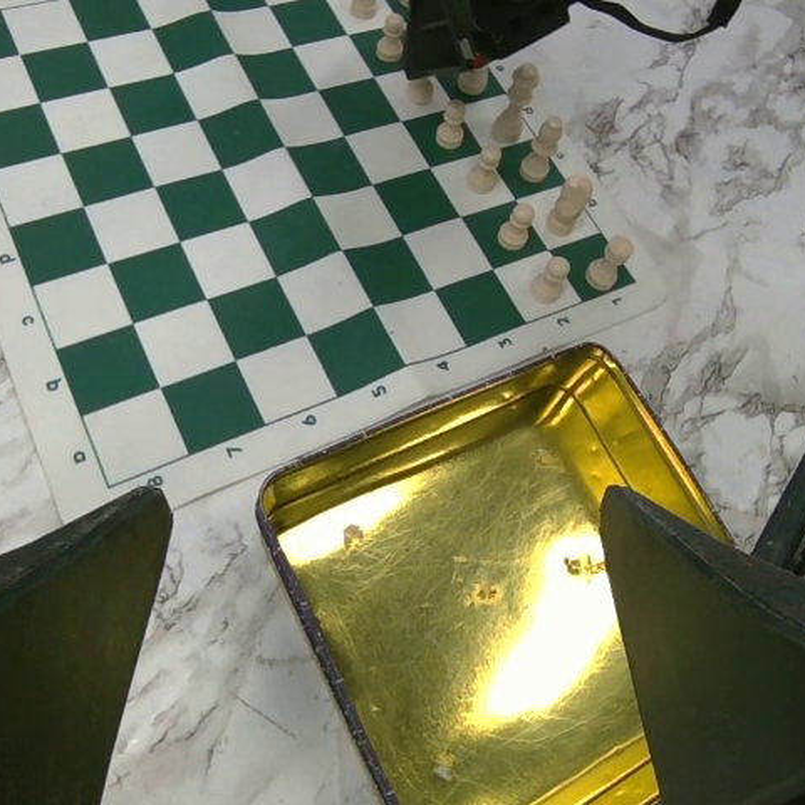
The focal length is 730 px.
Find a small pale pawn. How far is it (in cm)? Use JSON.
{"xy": [601, 275], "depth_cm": 39.9}
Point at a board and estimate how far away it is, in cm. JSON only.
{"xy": [255, 284], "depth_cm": 36.9}
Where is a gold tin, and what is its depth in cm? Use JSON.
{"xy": [433, 520], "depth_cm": 33.2}
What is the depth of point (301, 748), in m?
0.29
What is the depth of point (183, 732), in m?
0.29
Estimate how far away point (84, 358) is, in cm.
33.9
